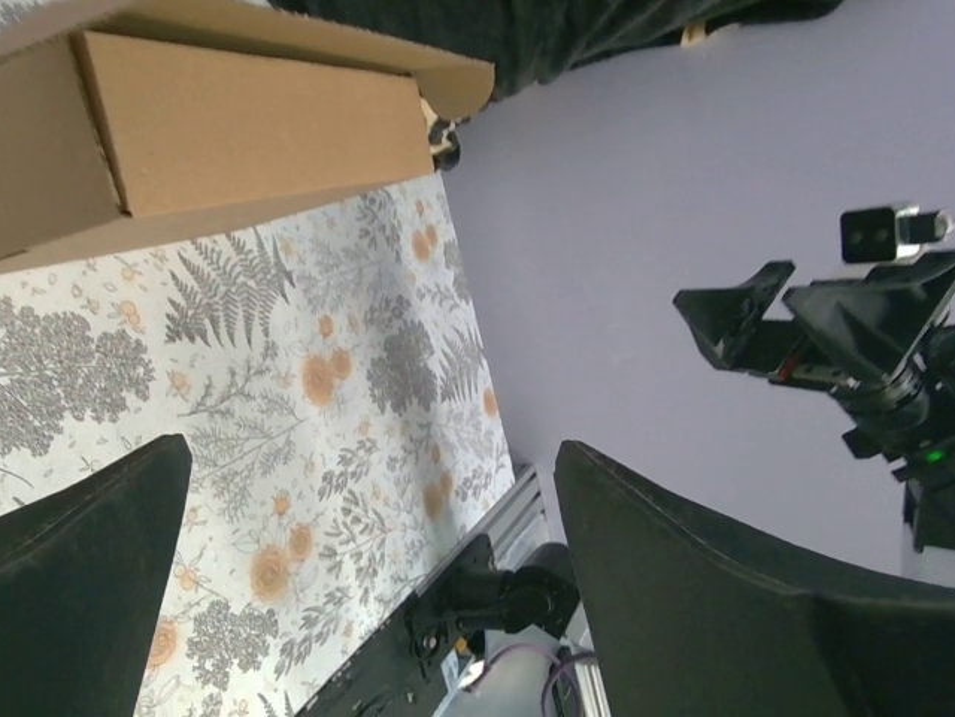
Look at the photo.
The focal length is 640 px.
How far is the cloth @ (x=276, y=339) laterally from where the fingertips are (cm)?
left: 8.9cm
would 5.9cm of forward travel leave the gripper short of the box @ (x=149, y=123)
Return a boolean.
true
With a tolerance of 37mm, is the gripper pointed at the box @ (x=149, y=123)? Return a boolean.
false
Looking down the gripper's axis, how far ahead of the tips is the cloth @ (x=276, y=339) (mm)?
284mm
